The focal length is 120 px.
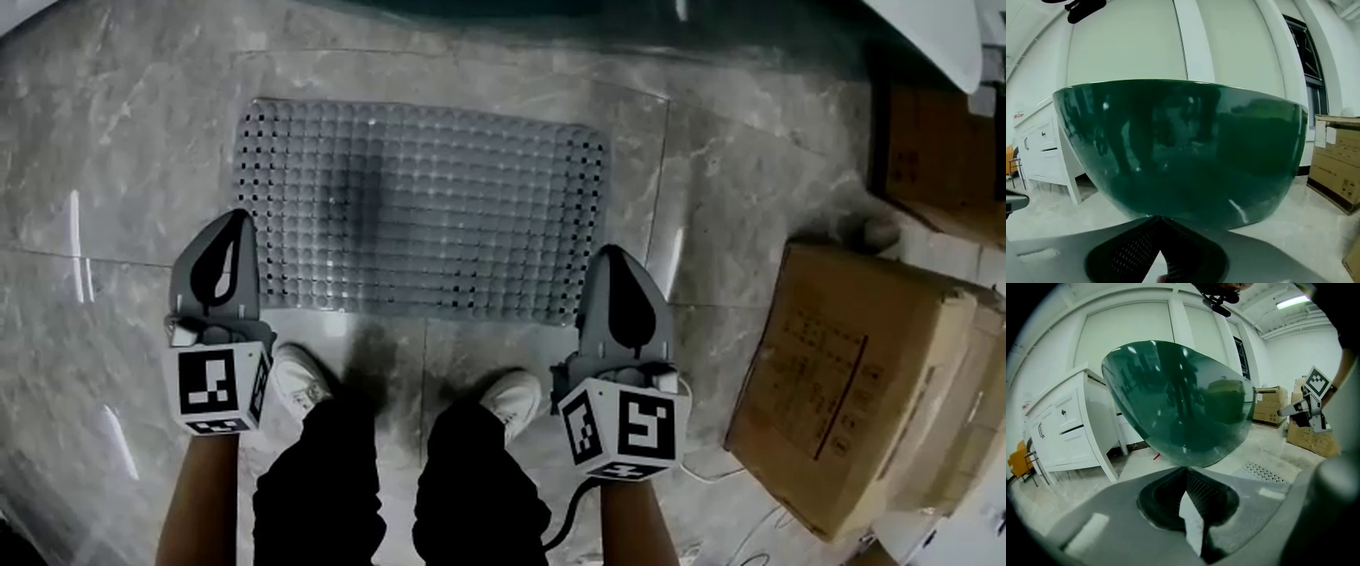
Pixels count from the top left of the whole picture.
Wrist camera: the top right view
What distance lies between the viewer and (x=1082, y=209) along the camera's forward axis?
52.4 cm

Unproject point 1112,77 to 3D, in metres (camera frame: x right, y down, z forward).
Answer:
(-0.756, -0.752, 1.145)

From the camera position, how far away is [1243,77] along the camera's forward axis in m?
1.016

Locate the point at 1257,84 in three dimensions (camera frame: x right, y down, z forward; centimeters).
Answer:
(69.5, -54.3, 100.5)

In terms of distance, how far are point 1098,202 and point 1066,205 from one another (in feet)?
0.902

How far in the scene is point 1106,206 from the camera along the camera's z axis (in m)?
0.585

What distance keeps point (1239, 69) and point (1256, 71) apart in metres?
0.164

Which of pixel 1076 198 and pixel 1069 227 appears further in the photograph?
pixel 1076 198

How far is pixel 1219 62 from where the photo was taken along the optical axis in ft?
3.378

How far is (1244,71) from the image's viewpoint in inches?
39.85

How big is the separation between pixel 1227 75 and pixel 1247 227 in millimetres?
1151

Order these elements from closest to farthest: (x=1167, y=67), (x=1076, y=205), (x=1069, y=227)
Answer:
(x=1069, y=227) < (x=1076, y=205) < (x=1167, y=67)

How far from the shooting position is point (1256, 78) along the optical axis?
3.292 ft

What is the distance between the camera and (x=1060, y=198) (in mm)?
605

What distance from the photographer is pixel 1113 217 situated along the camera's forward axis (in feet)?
1.609

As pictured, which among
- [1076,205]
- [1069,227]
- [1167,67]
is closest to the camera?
[1069,227]

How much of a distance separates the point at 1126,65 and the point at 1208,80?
2.937 feet

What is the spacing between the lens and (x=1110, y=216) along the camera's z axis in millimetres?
500

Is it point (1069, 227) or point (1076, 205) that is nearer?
point (1069, 227)

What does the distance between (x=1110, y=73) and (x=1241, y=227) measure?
1756 mm

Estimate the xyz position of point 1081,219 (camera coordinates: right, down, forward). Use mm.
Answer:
(-565, 431, 425)

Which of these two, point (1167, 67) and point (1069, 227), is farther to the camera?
point (1167, 67)

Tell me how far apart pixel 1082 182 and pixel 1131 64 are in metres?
1.398
